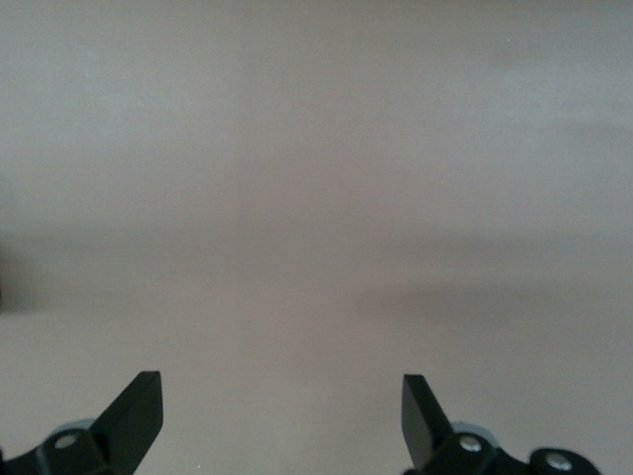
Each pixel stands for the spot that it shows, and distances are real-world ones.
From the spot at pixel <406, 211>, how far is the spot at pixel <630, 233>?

Around 33.3 cm.

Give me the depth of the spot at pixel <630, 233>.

Around 59.4 cm.

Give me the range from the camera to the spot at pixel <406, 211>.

Around 57.5 cm.

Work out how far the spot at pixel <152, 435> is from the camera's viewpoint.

Around 14.4 cm.

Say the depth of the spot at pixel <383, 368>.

Around 62.7 cm.

